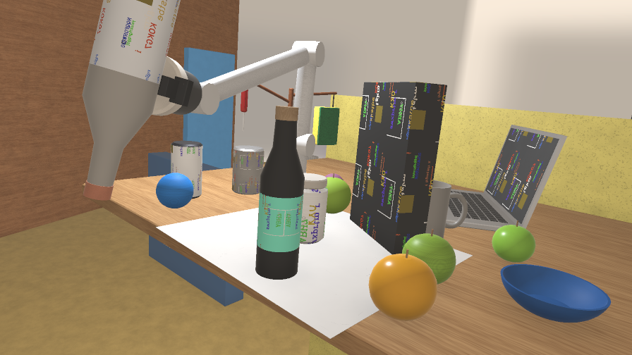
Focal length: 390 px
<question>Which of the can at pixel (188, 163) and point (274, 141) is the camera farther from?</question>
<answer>The can at pixel (188, 163)</answer>
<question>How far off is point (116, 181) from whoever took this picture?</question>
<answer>97 cm</answer>
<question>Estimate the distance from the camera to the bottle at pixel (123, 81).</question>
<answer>43 cm</answer>
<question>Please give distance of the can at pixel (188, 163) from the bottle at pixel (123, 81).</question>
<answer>43 cm</answer>
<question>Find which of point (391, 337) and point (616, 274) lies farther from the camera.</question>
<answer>Point (616, 274)</answer>
